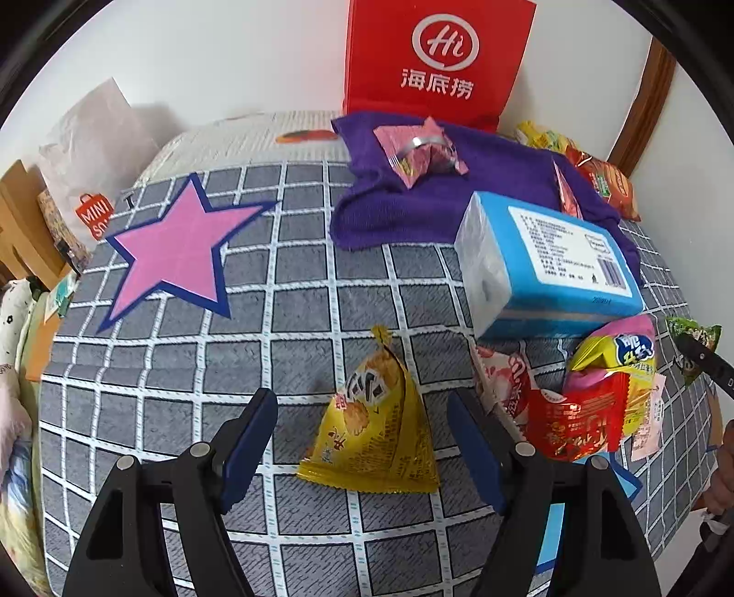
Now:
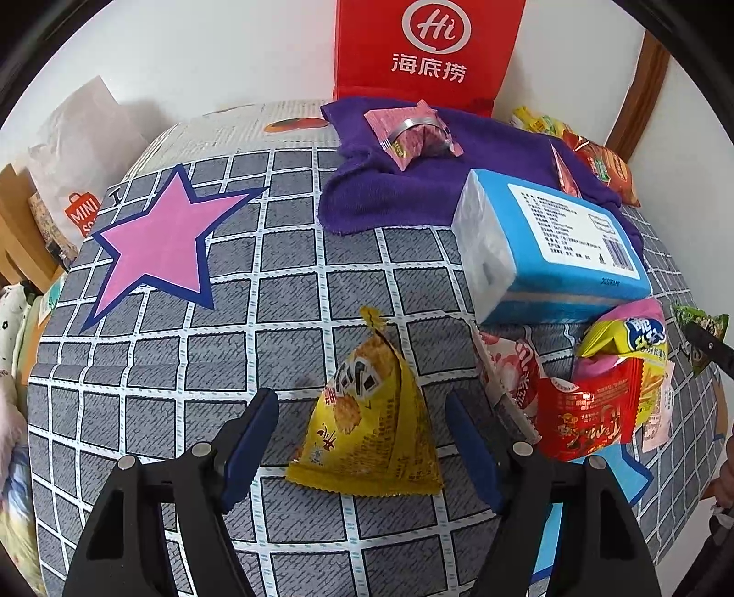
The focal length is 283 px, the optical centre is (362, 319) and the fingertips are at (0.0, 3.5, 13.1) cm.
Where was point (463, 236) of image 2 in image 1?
[465, 254]
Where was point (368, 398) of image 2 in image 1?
[377, 404]
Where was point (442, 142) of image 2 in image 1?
[448, 160]
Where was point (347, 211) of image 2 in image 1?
[357, 229]
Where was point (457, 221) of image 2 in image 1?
[460, 239]
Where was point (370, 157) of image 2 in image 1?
[379, 178]
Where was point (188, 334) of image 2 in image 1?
[206, 340]
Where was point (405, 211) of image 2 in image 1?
[411, 229]
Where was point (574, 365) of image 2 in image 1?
[565, 377]
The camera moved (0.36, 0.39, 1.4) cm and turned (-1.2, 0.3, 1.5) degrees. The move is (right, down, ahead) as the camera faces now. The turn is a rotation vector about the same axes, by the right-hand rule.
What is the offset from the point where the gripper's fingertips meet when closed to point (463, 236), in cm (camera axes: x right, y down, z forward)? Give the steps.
Same point in image 1: (465, 254)
Lens distortion: small
With the camera's turn undone = (465, 254) rotated by (1.2, -0.3, -1.5) degrees = (462, 245)
Shift in y = 245 − 236 = 9 px, too small to triangulate
Depth by eye ≈ 18.0 cm
Right of the camera ≈ 7.0 cm
Down from the camera ≈ -5.7 cm
From the fingertips = (right, down, depth) − fingertips = (7.0, -5.7, 18.0) − (0.0, 3.5, 13.1) = (7.0, -9.2, 4.9) cm
Is that point where the fingertips would close? no
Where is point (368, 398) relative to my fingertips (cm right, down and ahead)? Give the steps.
Same point in image 1: (377, 404)
Lens distortion: small
With the camera's turn undone = (377, 404) rotated by (1.2, -0.3, -1.5) degrees = (378, 397)
Shift in x = 378 − 368 = 10 px
Pixels from centre = 378 − 362 = 16 px
Depth = (focal length × move right − pixels from centre × move ahead) ÷ shift = (283 × 0.36 − 16 × 1.4) ÷ 10 = (101.88 − 22.4) ÷ 10 = 79.48 ÷ 10 = 7.9 cm
Right of the camera = (x − centre x) × depth ÷ focal length = (368 − 362) × 7.9 ÷ 283 = 0.2 cm
Down from the camera = (y − centre y) × depth ÷ focal length = (398 − 319) × 7.9 ÷ 283 = 2.2 cm
From the fingertips = (right, down, depth) − fingertips = (0.2, 2.2, 7.9) − (0.0, 3.5, 13.1) = (0.2, -1.3, -5.2) cm
Is that point where the fingertips would close? no
